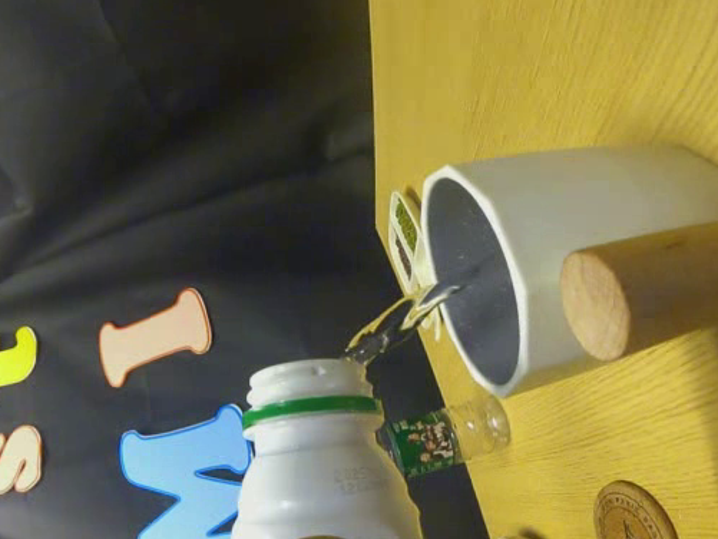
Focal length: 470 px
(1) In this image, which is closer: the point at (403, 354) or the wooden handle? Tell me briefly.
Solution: The wooden handle, it seems.
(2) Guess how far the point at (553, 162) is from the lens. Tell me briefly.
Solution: 0.111 m or so.
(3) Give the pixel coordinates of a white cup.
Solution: (562, 224)
